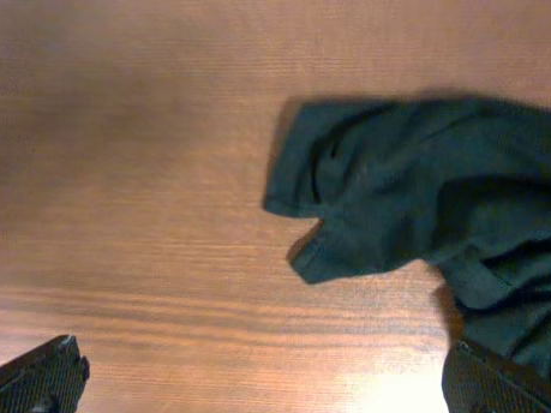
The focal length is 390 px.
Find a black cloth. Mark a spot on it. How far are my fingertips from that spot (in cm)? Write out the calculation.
Where the fingertips would meet: pixel (262, 357), depth ≈ 9.5 cm
Black cloth: pixel (495, 187), depth ≈ 25.1 cm
Forward = object depth - fingertip depth = 25.1 - 9.5 = 15.6 cm
Right of the fingertips ≈ 15.1 cm
Down from the fingertips ≈ -5.2 cm
Distance = √(forward² + right² + down²) = √(15.6² + 15.1² + (-5.2)²) = 22.3 cm
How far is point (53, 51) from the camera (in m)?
0.308
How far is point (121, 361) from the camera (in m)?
0.274
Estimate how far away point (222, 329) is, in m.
0.273
